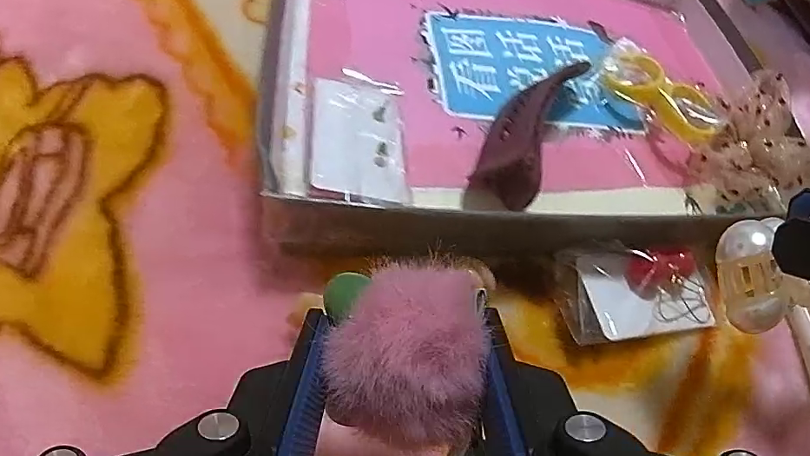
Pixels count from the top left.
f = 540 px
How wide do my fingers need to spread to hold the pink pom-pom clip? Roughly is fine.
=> ~0.03 m
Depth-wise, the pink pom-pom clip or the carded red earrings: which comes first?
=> The pink pom-pom clip
